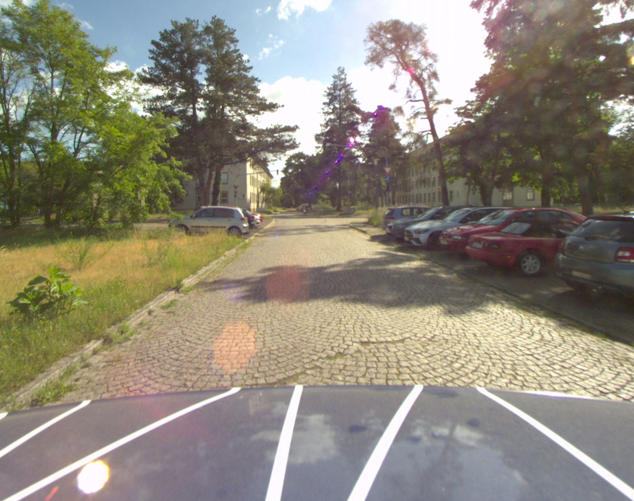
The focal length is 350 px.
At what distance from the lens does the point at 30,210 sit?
526 inches

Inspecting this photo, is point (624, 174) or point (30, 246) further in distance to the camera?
point (624, 174)

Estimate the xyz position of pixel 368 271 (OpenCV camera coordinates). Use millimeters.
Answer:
(1234, 495, 8954)

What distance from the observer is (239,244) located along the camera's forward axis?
47.3ft

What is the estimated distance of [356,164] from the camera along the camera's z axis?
5358cm

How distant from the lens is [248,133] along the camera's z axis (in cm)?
3280

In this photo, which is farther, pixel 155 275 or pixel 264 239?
pixel 264 239

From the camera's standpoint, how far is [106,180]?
13.5 metres

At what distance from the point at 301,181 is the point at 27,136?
2340 inches

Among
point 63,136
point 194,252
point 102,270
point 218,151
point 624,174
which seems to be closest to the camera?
point 102,270

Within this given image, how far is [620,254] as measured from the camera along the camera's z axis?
543 centimetres

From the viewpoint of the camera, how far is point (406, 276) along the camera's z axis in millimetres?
8435

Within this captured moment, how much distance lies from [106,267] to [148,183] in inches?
309

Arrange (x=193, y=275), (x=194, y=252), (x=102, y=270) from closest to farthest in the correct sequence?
1. (x=193, y=275)
2. (x=102, y=270)
3. (x=194, y=252)

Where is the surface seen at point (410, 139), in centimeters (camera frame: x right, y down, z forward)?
(956, -1164, 3632)

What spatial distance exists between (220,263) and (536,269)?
782 centimetres

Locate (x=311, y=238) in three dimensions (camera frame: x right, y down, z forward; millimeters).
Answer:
(-305, -656, 17439)

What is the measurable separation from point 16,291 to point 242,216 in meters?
10.4

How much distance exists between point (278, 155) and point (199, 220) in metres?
23.2

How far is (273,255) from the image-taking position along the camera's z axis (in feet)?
38.5

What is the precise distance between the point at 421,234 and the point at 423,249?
1.65 ft

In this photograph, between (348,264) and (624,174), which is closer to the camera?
(348,264)

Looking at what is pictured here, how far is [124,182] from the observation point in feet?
51.5
